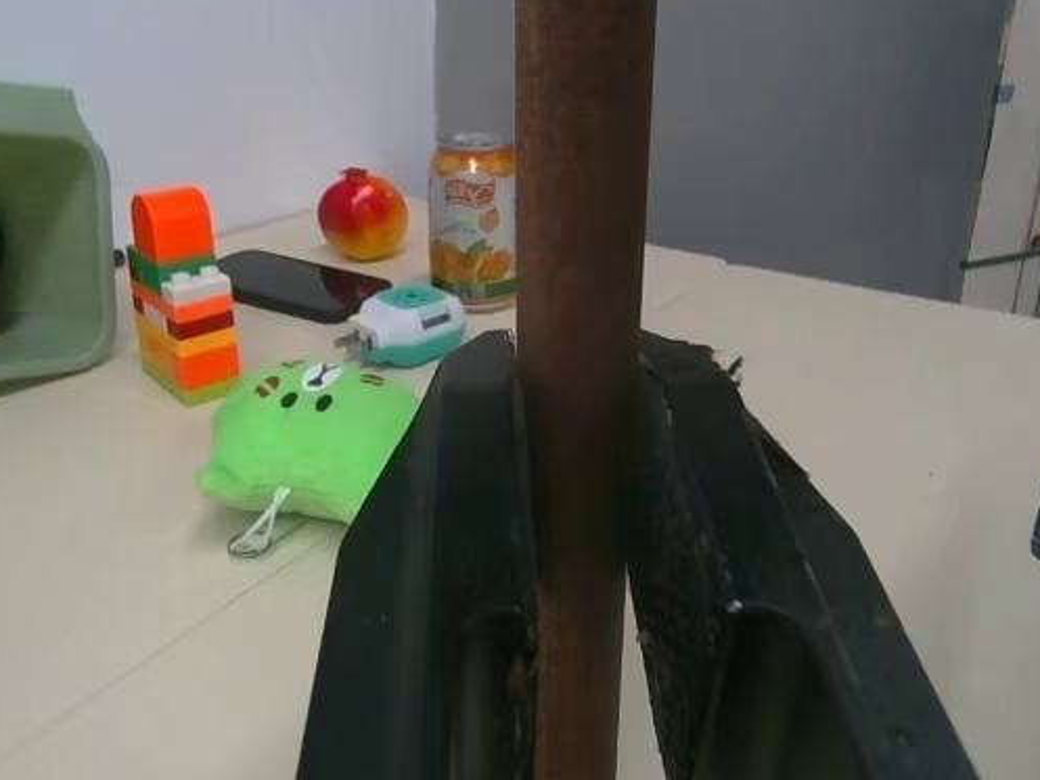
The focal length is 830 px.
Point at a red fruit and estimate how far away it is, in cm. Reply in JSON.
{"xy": [360, 210], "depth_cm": 65.9}
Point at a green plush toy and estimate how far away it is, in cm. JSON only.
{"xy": [310, 433], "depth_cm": 33.6}
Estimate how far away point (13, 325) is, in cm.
51.7
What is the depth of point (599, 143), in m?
0.075
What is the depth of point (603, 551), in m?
0.086
